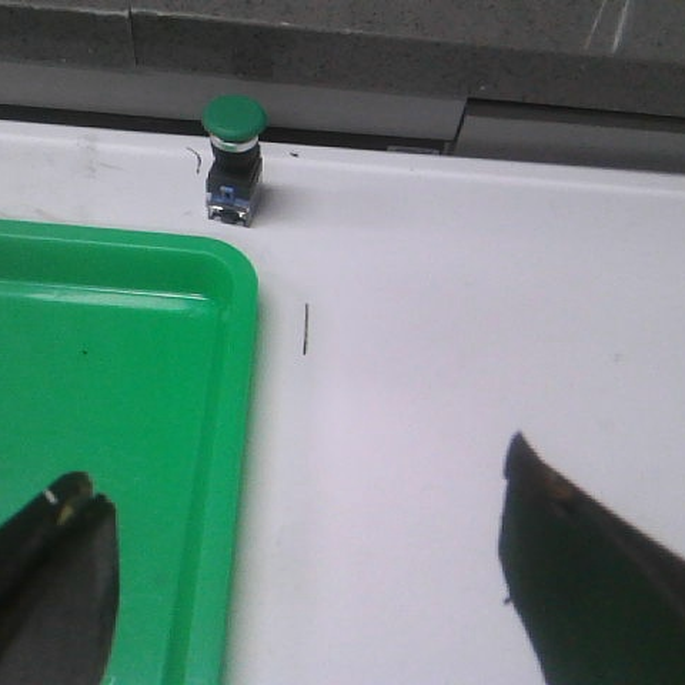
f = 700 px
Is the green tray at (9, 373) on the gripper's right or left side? left
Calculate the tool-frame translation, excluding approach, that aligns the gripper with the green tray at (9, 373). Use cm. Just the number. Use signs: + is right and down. (-15.8, 8.8)
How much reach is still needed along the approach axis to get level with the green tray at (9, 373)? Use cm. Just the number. 25.2
